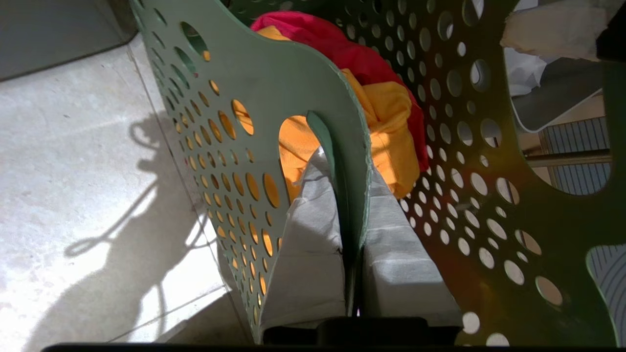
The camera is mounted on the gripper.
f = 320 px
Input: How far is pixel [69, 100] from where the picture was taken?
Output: 515 mm.
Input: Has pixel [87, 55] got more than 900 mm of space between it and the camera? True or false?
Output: False.
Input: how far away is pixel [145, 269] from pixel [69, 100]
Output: 306 mm.
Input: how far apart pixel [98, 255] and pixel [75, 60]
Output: 316 mm.
